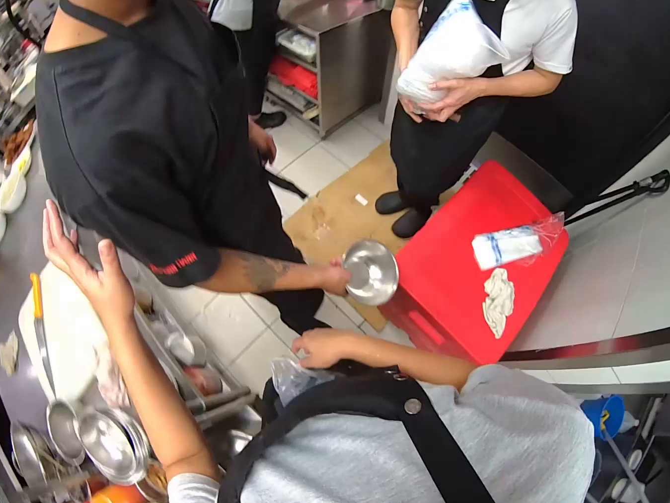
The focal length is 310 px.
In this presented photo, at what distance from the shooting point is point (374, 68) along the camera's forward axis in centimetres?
145.4

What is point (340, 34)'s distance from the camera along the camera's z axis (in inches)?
51.02

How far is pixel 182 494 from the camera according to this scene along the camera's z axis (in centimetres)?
23.2

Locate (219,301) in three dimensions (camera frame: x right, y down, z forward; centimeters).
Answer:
(-56.9, 24.3, 142.1)

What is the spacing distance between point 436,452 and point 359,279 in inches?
22.81

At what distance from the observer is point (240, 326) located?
138.2cm

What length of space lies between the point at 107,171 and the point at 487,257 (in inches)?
39.23

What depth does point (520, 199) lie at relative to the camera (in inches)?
38.76

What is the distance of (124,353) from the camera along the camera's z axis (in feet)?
0.872

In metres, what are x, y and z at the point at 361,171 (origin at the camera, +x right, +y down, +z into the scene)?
(0.145, -0.446, 1.662)

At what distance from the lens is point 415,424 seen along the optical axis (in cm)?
21.1

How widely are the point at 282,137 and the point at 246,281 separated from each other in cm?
151.1

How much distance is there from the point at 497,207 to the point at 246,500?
109.4 cm

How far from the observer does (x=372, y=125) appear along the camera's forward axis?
1761mm

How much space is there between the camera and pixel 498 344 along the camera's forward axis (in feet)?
2.703

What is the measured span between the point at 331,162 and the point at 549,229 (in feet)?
3.936

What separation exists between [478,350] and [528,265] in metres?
0.328

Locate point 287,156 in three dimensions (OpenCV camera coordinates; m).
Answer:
(-0.274, -0.555, 1.704)
